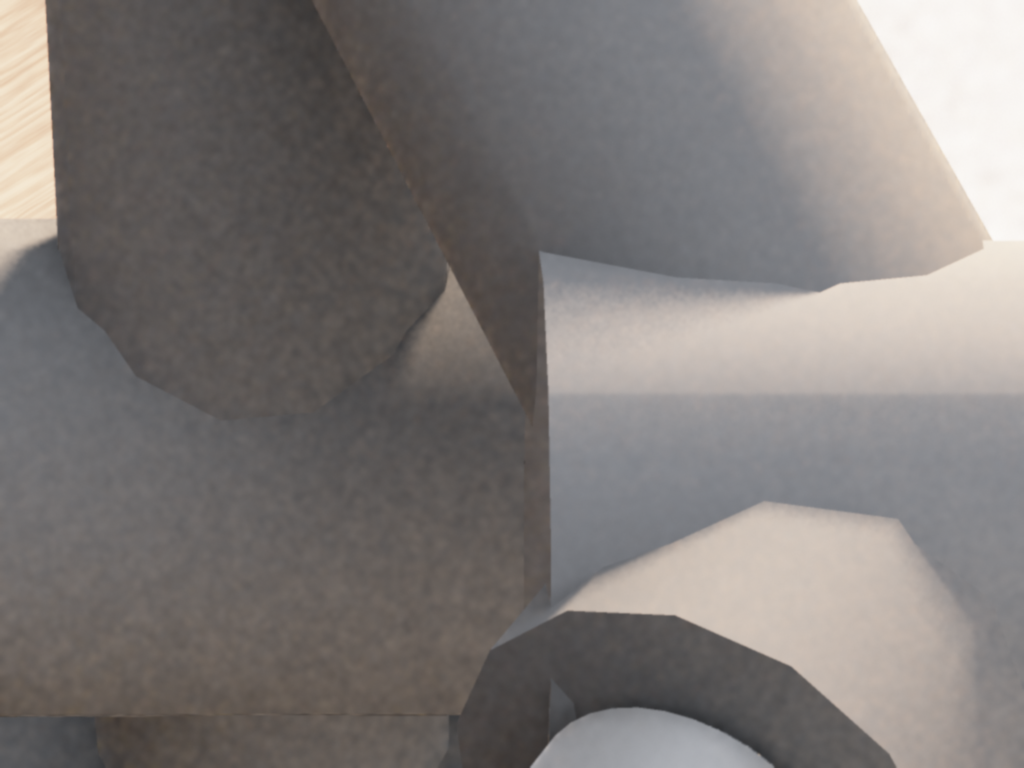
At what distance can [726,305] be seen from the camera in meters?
0.504

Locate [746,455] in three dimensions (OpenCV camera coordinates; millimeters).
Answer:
(34, 10, 487)

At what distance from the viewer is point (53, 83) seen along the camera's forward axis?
0.651 meters

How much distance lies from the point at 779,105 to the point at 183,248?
0.516 feet

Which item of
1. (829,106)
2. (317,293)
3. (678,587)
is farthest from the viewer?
(317,293)

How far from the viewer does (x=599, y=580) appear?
479 millimetres

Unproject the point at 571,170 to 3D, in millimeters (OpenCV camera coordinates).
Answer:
(9, -33, 519)

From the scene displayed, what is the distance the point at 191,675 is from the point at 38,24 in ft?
1.218

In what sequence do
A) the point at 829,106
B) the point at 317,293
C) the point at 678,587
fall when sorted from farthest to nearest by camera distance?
the point at 317,293, the point at 829,106, the point at 678,587

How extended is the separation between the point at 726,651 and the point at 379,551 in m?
0.195

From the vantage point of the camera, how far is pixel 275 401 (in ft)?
2.126

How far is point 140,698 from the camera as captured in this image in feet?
2.215

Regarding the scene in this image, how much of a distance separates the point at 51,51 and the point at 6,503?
3.48 inches

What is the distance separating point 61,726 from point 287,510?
0.435 ft

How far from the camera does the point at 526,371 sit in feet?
1.752

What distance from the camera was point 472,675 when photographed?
66.9 cm

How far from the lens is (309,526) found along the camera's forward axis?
0.649 m

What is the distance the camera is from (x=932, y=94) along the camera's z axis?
78.8 centimetres

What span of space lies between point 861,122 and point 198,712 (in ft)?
0.740

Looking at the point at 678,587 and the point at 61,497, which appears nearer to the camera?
the point at 678,587

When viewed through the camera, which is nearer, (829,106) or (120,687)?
(829,106)

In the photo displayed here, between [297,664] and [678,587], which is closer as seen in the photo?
[678,587]

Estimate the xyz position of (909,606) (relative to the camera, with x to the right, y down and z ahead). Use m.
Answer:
(0.057, 0.032, 0.476)
